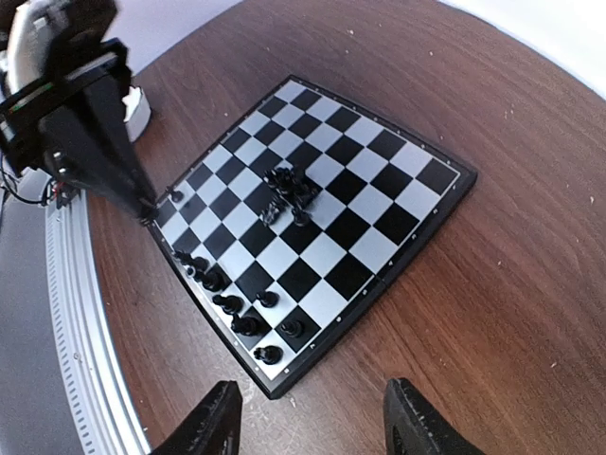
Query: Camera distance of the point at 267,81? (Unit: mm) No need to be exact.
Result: That's 444 mm.
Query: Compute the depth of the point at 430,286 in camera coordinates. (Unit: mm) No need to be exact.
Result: It's 265 mm away.
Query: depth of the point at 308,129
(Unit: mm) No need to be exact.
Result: Somewhere near 356 mm.
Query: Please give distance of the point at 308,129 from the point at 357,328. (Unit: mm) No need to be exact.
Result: The distance is about 221 mm.
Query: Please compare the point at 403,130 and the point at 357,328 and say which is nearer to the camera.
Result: The closer one is the point at 357,328.
